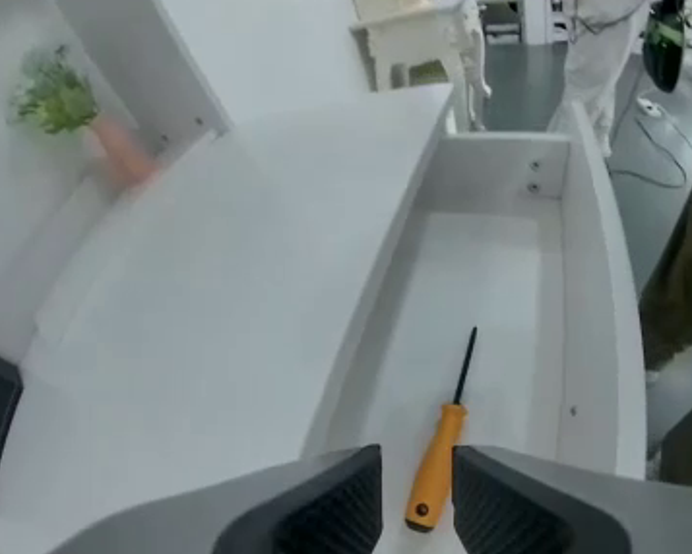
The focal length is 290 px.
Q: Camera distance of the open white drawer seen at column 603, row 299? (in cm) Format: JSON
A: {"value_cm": 12.3}
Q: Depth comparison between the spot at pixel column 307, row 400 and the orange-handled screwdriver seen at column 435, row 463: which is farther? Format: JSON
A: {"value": "orange-handled screwdriver seen at column 435, row 463"}
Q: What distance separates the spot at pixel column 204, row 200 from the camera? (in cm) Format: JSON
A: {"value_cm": 31.0}
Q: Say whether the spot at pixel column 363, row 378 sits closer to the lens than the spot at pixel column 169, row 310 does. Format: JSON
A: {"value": false}
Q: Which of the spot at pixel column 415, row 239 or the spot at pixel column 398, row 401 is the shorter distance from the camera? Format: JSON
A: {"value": "spot at pixel column 398, row 401"}
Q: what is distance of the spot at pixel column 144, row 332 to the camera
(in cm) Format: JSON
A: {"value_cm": 20.7}
